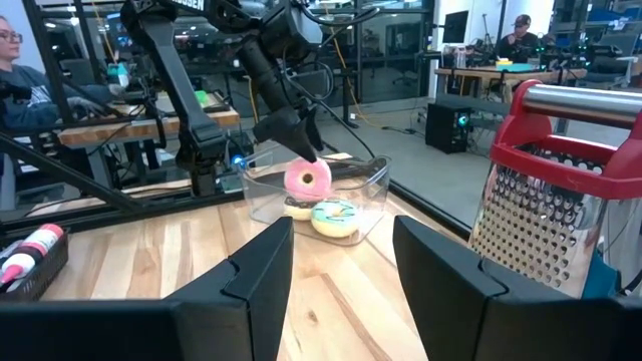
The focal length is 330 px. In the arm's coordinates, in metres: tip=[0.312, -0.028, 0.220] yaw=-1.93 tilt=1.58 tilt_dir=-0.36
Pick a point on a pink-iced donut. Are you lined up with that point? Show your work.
Pink-iced donut: pixel (308, 175)
Going straight down, the gripper lands: below the picture
Gap right in the picture ≈ -0.044 m
Gap up in the picture ≈ 0.417 m
Picture right, in the arm's axes = (cos(yaw), sin(yaw)) = (cos(-1.93), sin(-1.93)) = (-0.352, -0.936)
Picture up, in the arm's axes = (-sin(yaw), cos(yaw)) = (0.936, -0.352)
Move = gap right · picture right + gap up · picture up = -0.044 · (-0.352, -0.936) + 0.417 · (0.936, -0.352) = (0.406, -0.106) m
New position = tip + move = (0.312, -0.028) + (0.406, -0.106) = (0.718, -0.134) m
Distance to move = √(0.406² + (-0.106)²) = 0.420 m
Lined up (within 0.02 m)? 0.420 ≥ 0.02, so no
